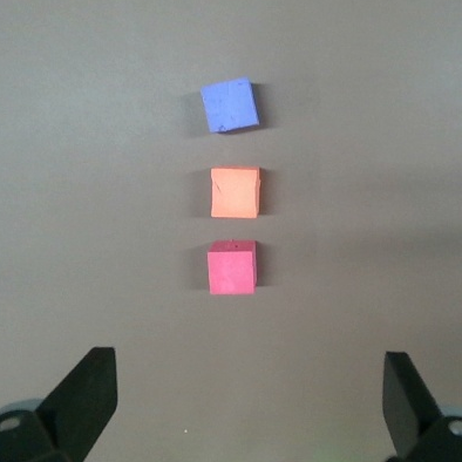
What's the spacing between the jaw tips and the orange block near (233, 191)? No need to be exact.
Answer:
44 cm
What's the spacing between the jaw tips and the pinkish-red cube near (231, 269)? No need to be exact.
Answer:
45 cm
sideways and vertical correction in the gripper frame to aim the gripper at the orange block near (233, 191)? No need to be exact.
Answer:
left by 5 cm; up by 4 cm
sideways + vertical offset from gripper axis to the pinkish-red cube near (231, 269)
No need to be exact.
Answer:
left by 5 cm; down by 6 cm
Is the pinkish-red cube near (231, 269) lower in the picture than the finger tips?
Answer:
no
